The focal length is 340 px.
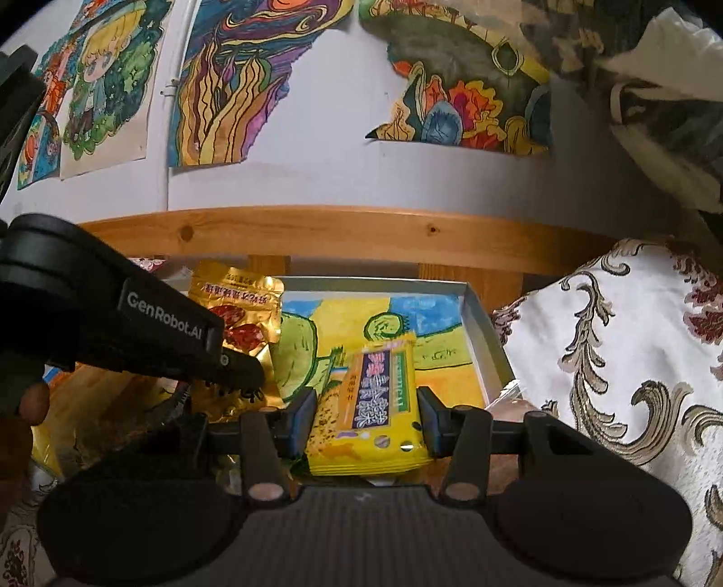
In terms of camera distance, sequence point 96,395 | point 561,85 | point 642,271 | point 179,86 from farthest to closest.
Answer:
point 179,86, point 561,85, point 642,271, point 96,395

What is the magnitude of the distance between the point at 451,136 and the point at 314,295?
25.4 cm

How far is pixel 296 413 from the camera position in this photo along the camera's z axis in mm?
106

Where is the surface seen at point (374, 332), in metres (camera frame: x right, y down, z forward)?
(0.007, 0.017, 0.292)

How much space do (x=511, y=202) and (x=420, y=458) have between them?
36.7 centimetres

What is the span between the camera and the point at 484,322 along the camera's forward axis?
0.253 m

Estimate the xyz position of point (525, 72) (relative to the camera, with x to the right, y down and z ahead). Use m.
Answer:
(0.210, -0.316, 0.317)

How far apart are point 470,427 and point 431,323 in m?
0.216

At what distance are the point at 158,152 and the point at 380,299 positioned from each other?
39.9 cm

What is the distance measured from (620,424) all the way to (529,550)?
0.169 metres

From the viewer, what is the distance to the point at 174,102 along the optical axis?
1.183ft

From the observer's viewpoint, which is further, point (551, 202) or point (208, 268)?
point (551, 202)

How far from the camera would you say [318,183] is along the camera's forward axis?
15.36 inches

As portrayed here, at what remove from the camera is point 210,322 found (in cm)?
10.6

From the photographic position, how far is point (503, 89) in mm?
331

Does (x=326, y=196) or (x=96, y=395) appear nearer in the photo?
(x=96, y=395)

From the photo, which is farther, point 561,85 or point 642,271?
point 561,85

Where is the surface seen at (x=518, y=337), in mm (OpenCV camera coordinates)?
(118, 19, 240)

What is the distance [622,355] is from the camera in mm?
174

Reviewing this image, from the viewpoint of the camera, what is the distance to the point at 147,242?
0.356 metres

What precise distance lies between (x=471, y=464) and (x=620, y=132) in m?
0.336

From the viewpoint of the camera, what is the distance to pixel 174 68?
1.122 feet

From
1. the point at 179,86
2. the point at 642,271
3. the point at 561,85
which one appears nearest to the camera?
the point at 642,271
